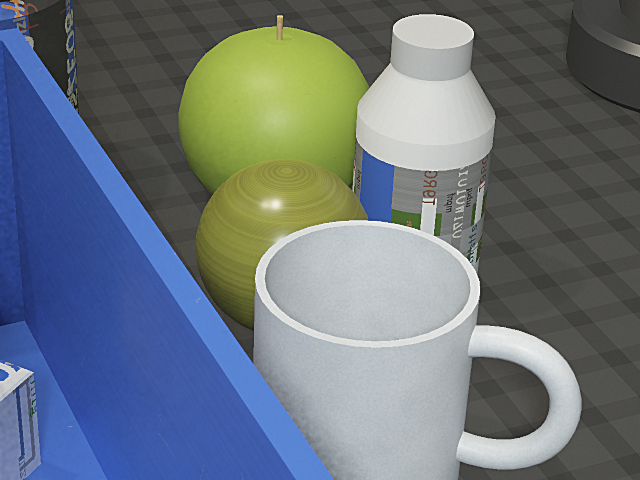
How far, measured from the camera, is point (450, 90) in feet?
1.83

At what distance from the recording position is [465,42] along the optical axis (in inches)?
21.75

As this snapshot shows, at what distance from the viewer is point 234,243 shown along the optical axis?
543mm

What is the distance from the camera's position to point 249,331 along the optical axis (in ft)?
1.91

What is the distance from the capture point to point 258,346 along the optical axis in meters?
0.48

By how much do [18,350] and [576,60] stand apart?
1.125 ft

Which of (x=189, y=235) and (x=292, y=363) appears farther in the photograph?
(x=189, y=235)

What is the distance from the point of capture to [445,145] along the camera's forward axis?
0.56m

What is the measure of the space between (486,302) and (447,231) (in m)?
0.04

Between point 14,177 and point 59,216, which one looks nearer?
point 59,216

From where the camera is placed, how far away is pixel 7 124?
531mm

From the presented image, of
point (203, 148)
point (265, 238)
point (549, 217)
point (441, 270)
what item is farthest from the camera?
point (549, 217)

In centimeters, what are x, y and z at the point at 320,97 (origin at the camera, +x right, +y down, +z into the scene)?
(0.0, -5.7, 60.8)

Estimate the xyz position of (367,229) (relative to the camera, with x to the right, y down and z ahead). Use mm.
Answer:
(16, -4, 506)

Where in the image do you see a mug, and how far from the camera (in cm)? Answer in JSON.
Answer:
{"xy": [396, 382], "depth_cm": 45.7}

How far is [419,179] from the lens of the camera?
0.56m

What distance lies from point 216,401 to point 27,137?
169mm

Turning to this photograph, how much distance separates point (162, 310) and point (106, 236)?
0.154 feet
